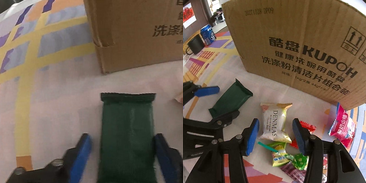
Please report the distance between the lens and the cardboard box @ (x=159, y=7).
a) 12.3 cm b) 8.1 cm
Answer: b)
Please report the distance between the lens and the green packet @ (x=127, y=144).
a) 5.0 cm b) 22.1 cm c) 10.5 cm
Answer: c)
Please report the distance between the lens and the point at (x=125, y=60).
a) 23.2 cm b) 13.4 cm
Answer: b)
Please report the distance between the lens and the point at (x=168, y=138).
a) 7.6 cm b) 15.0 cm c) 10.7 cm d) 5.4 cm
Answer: c)
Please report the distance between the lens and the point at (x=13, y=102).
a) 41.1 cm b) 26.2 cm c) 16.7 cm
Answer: c)
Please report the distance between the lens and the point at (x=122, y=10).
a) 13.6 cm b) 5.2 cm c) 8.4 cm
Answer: c)
